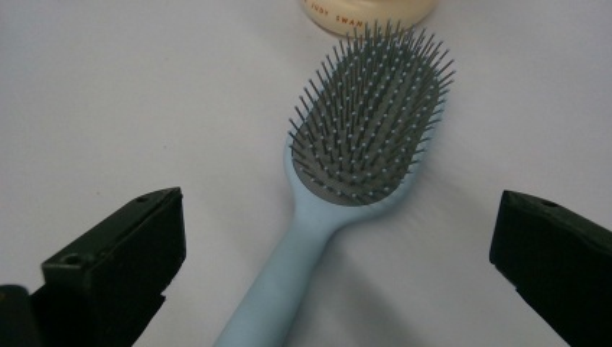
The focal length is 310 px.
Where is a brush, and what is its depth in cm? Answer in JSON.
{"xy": [368, 110], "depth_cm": 16.5}
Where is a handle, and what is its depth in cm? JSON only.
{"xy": [260, 321], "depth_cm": 13.3}
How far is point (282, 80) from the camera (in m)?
0.210
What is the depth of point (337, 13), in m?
0.199
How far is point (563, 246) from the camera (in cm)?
6.9
